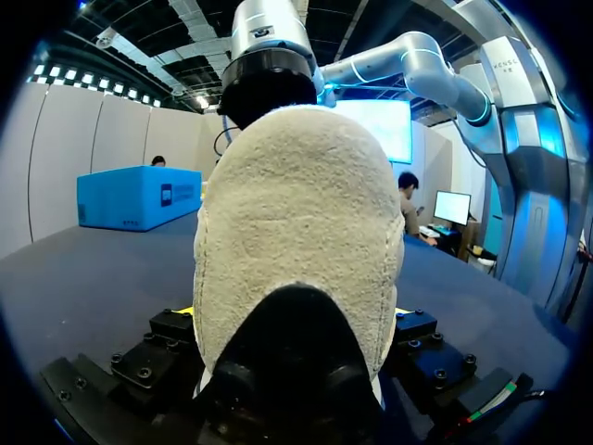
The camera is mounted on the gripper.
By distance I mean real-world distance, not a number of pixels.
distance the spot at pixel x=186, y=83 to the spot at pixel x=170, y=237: 491.1 cm.
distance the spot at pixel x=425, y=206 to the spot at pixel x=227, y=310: 275.5 cm.
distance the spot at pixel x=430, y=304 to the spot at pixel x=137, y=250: 39.4 cm.
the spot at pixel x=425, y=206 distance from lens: 216.1 cm.
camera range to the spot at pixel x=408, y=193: 168.7 cm.
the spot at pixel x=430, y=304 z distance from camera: 15.5 cm.
